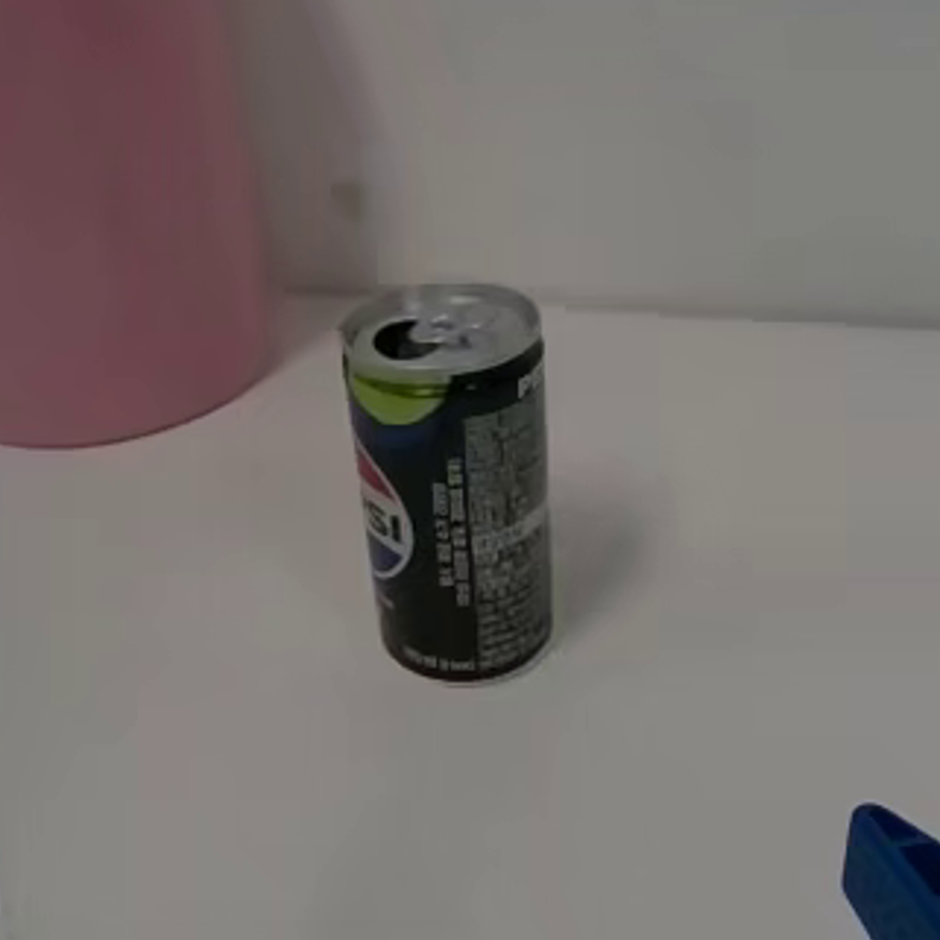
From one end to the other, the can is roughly 11.0 cm.
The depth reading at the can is 28.1 cm.
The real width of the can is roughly 5.0 cm.
